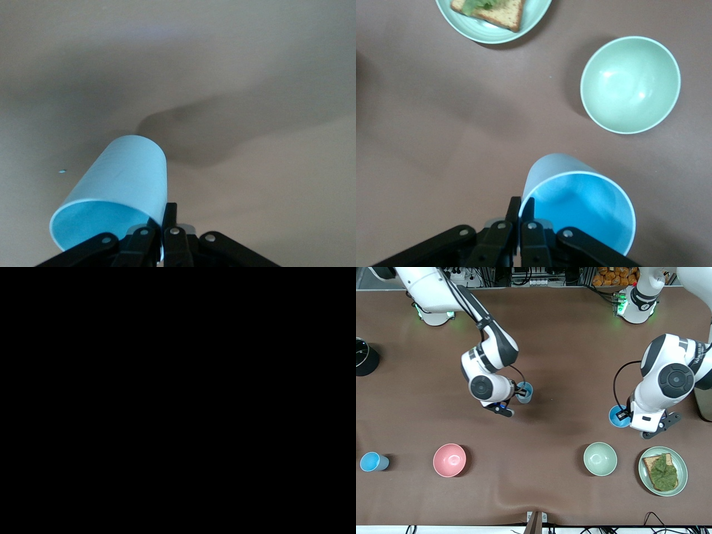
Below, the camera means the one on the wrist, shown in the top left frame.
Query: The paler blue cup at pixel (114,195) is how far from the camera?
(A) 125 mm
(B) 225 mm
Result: A
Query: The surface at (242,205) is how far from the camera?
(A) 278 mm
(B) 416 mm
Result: A
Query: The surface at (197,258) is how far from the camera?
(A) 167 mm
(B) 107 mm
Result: B
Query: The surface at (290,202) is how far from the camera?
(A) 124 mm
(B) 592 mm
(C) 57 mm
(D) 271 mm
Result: D
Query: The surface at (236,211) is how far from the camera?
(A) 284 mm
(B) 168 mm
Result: A
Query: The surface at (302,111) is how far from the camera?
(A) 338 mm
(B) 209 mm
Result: B
